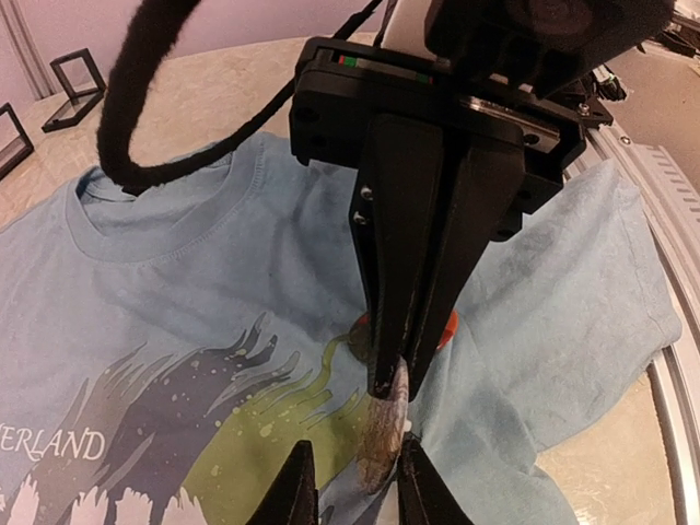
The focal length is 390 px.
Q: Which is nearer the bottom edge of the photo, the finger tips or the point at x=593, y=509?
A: The point at x=593, y=509.
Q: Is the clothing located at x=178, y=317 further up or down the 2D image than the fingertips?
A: Up.
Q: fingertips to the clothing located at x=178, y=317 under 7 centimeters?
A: No.
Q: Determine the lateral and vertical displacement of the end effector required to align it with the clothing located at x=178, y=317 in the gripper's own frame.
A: Left 9.0 centimeters, down 2.0 centimeters.
